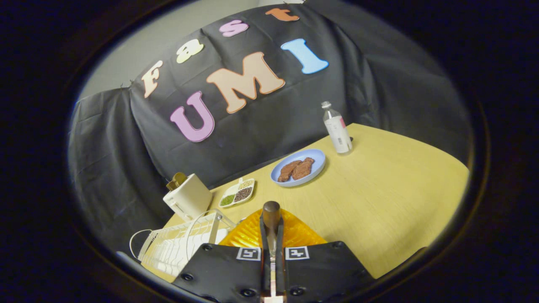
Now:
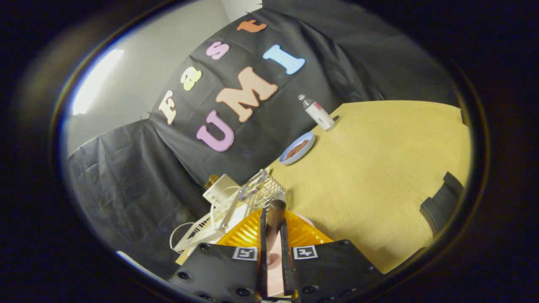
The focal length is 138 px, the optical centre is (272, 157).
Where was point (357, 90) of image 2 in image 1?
[371, 113]
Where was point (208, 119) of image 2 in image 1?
[189, 101]
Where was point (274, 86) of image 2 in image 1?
[282, 82]
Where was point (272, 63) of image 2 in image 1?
[288, 55]
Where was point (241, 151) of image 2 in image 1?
[217, 146]
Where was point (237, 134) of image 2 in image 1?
[219, 125]
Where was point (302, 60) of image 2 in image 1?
[325, 63]
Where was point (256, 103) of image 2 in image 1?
[253, 95]
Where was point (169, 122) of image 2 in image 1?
[146, 95]
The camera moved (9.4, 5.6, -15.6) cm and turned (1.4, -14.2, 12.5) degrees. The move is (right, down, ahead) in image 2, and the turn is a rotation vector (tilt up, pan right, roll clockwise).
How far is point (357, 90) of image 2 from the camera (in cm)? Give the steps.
Match in image 1: (371, 113)
Lens distortion: too large to triangulate
Depth ≈ 59.4 cm
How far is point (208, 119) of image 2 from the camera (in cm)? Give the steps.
Match in image 1: (189, 101)
Lens distortion: too large to triangulate
Depth ≈ 94.9 cm
